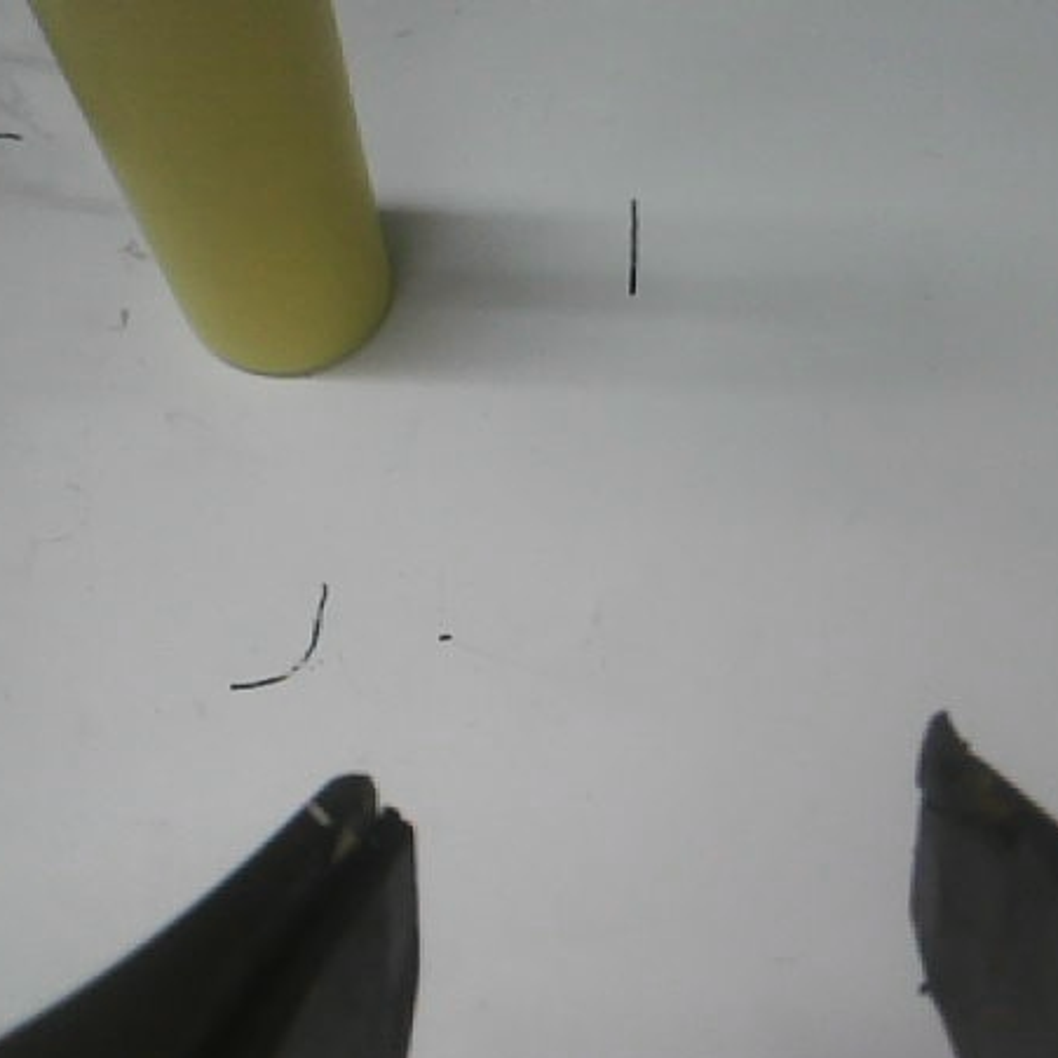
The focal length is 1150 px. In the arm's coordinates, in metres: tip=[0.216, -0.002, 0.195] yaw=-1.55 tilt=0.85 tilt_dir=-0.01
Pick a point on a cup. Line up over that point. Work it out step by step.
Cup: pixel (216, 106)
Where the gripper would land: (642, 1026)
Error right in the image ≈ -0.090 m
Error up in the image ≈ 0.175 m
Image right, in the arm's axes = (cos(yaw), sin(yaw)) = (cos(-1.55), sin(-1.55)) = (0.021, -1.000)
Image up, in the arm's axes = (-sin(yaw), cos(yaw)) = (1.000, 0.021)
Move = error right × image right + error up × image up = -0.090 × (0.021, -1.000) + 0.175 × (1.000, 0.021) = (0.173, 0.094) m
New position = tip + move = (0.216, -0.002) + (0.173, 0.094) = (0.389, 0.092) m
Length of the move = √(0.173² + 0.094²) = 0.197 m
Lined up already (within 0.02 m)? 0.197 ≥ 0.02, so no
